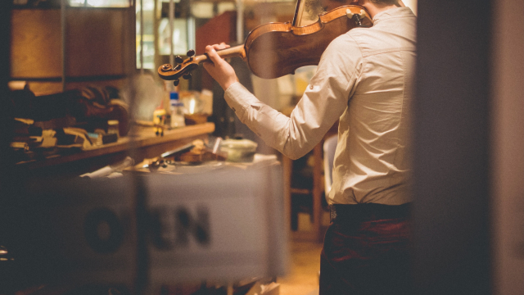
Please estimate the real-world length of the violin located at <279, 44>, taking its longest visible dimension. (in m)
about 0.6 m
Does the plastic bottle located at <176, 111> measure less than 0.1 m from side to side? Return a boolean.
true
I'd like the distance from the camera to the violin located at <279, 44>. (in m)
about 1.4 m
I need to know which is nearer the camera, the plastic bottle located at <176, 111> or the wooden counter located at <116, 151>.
the wooden counter
